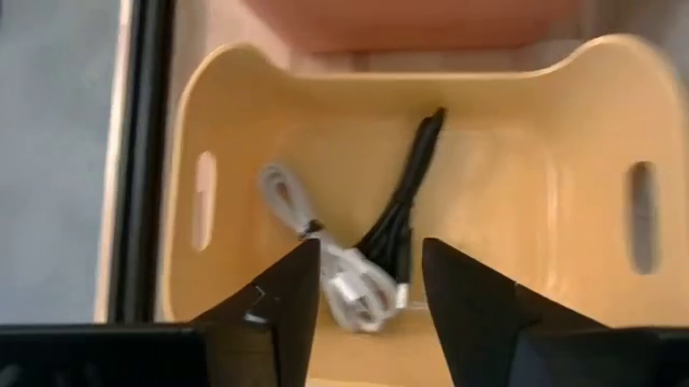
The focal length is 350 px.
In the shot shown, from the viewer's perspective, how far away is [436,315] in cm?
9.2

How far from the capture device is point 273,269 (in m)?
0.083

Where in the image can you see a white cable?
[339,270]

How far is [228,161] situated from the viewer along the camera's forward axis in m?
0.186

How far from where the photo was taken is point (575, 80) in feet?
0.527

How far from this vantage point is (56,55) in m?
1.046

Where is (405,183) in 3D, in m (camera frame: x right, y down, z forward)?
(0.034, -0.008, 0.203)

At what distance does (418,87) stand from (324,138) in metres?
0.071

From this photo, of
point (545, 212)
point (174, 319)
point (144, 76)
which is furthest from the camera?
point (144, 76)

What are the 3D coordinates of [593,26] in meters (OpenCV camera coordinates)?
(0.151, -0.104, 0.211)

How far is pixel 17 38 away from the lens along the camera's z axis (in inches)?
41.83

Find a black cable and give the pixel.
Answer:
(404, 204)

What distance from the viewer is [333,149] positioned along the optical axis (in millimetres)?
224

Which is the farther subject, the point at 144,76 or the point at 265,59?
the point at 144,76

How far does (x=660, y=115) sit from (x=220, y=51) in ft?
0.606

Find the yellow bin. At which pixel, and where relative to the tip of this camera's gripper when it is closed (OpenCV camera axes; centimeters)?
(506, 129), offset (8.6, -5.9, 9.9)

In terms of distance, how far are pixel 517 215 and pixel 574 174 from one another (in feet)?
0.125

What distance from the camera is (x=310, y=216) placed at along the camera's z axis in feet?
0.675

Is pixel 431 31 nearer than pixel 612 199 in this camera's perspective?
No

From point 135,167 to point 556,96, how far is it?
25.1cm
